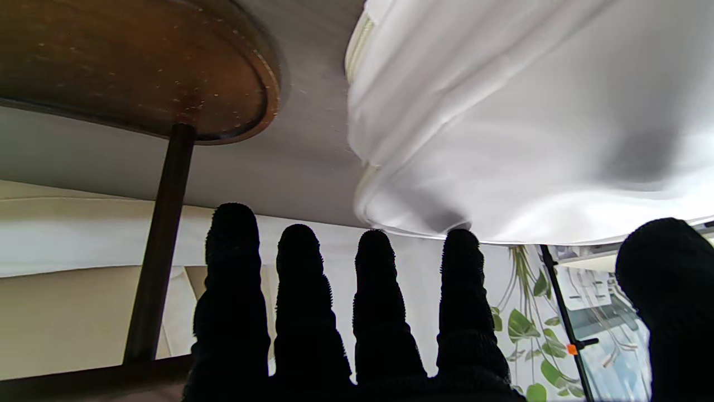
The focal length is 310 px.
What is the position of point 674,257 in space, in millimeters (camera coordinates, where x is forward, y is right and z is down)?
(60, 62, 12)

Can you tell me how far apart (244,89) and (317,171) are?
0.453 feet

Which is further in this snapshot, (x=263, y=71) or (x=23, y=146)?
(x=23, y=146)

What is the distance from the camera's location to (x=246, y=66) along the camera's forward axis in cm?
16.2

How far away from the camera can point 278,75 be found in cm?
17.8

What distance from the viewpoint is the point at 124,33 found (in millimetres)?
140

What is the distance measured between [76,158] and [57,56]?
0.481 ft

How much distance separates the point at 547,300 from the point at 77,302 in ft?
3.475

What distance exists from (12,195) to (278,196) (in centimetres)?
25.3

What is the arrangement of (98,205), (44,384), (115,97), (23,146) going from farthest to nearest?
(98,205) → (23,146) → (115,97) → (44,384)

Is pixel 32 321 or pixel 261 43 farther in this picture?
pixel 32 321

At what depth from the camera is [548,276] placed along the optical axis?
3.140 feet

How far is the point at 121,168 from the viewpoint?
0.278m

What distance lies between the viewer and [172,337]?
1.051ft

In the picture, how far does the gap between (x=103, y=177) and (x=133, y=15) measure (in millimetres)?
226

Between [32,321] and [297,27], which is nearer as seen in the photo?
[297,27]

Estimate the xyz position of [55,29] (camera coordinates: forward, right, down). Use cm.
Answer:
(13.5, -14.0, -7.7)

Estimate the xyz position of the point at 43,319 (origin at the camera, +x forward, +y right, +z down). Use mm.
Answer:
(274, -294, 111)

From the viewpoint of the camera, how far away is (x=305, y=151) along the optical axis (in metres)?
0.272

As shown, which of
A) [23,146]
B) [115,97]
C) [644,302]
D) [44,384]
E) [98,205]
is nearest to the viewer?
[644,302]

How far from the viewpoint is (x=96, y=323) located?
29.2cm

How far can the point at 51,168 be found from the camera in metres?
0.269

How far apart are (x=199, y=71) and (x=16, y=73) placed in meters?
0.096
